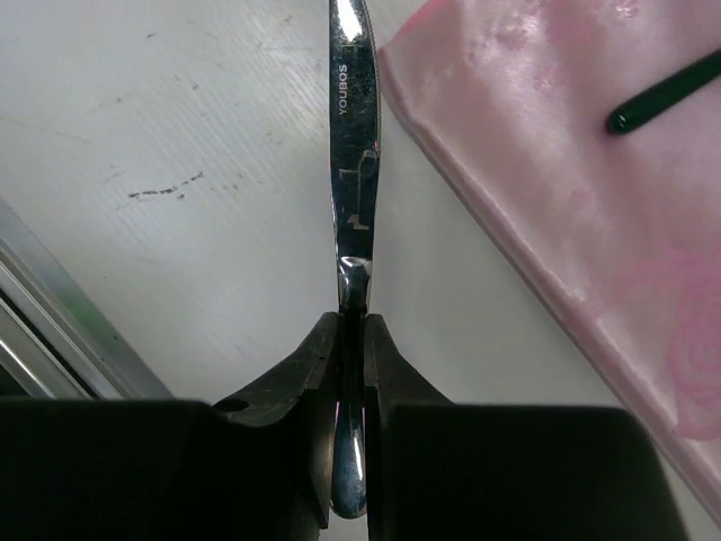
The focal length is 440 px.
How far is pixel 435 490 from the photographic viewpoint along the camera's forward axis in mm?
30

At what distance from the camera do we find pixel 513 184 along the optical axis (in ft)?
0.730

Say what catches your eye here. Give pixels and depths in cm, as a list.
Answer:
- silver knife (353, 147): 13.6 cm
- bare table (169, 259): 23.0 cm

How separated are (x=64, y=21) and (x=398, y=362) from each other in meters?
0.239

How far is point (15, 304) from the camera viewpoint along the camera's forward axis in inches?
9.38

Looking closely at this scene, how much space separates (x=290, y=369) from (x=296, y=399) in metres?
0.018

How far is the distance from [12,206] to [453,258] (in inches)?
9.00

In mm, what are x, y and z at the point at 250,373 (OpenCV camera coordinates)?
(-65, 58, 239)

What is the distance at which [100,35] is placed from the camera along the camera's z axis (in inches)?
8.47

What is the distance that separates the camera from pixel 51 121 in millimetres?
219

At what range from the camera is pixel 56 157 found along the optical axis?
221 millimetres

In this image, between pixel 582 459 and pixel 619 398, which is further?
pixel 619 398

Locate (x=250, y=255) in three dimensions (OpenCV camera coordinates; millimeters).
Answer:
(-63, -6, 231)

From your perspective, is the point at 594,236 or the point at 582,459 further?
the point at 594,236

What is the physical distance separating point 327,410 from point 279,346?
158 millimetres

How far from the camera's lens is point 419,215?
0.231m

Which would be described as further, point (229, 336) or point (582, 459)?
point (229, 336)

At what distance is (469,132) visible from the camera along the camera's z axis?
0.716ft
